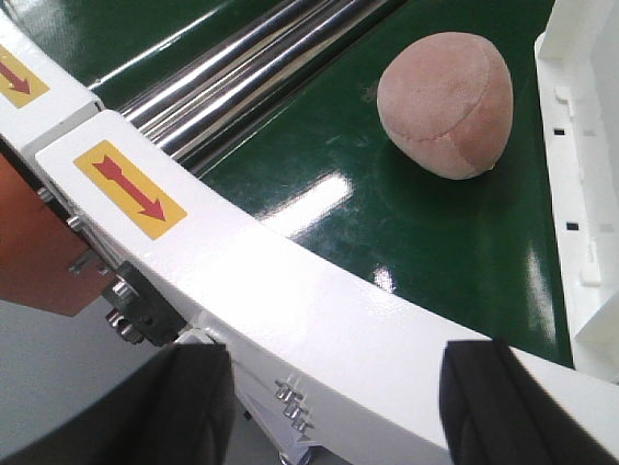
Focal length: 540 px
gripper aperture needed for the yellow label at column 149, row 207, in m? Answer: 0.024
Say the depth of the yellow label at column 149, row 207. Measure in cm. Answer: 32.2
